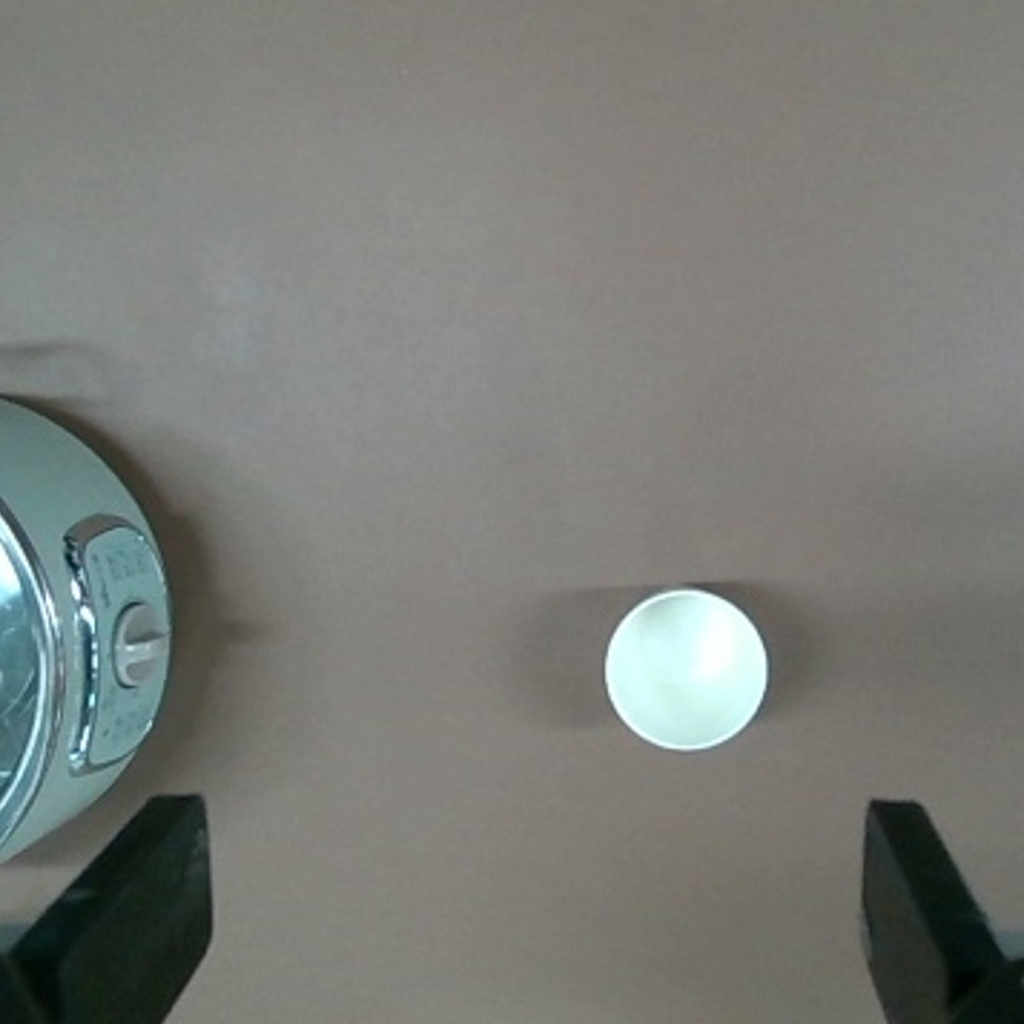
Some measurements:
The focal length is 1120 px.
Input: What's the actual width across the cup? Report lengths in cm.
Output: About 7.8 centimeters across.
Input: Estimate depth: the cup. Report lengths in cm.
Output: The depth is 54.7 centimeters.
